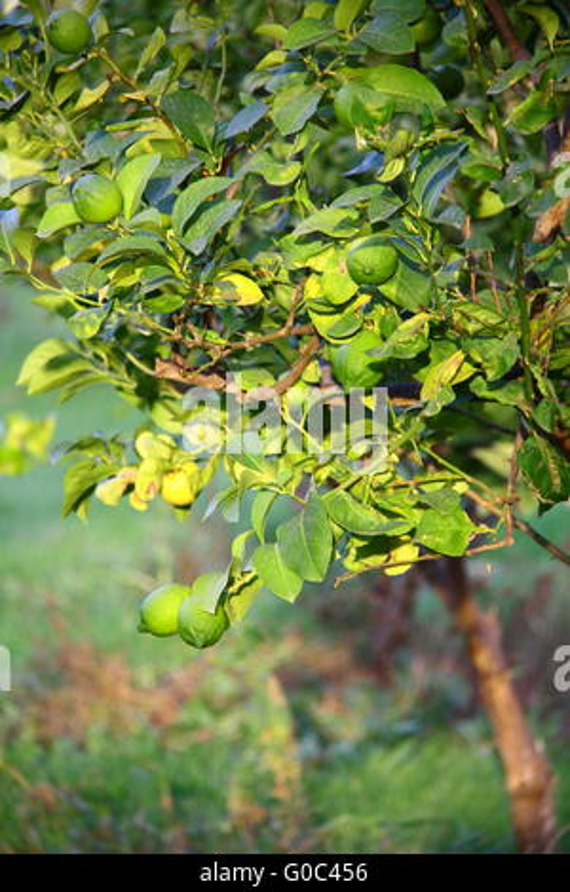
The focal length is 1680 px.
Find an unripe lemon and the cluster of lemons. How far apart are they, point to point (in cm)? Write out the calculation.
Unripe lemon: pixel (162, 610), depth ≈ 182.8 cm
Cluster of lemons: pixel (156, 475), depth ≈ 192.9 cm
Difference across the image ≈ 14.6 cm
Depth difference = 192.9 - 182.8 = 10.1 cm
Distance = sqrt(difference across the image^2 + depth difference^2) = sqrt(14.6^2 + 10.1^2) = 17.8 cm
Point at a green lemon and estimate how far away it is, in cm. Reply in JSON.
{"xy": [356, 361], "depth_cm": 171.5}
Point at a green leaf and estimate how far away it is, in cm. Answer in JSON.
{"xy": [403, 86], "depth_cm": 174.3}
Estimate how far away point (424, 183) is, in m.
1.68
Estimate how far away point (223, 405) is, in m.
1.95
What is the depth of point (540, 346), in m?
1.77
